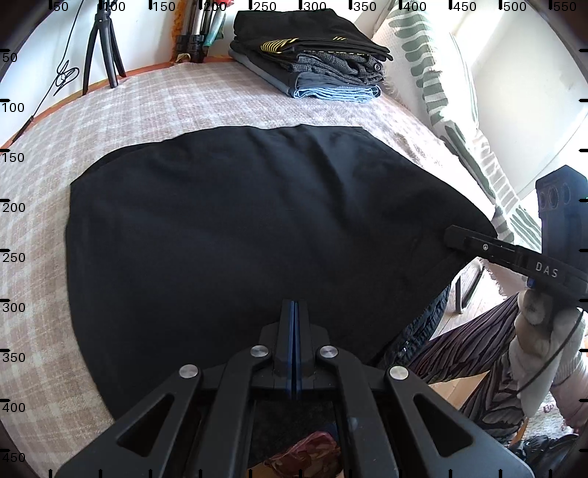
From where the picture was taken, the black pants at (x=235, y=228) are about 151 millimeters away.
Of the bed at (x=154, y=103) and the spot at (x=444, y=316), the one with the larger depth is the spot at (x=444, y=316).
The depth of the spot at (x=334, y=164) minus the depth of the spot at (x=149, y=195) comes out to 56 millimeters.
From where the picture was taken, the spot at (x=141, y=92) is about 235 millimeters away.
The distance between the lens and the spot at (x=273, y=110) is 270 millimeters.
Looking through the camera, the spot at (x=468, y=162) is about 436 millimeters away.
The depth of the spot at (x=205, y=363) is 110 millimeters.
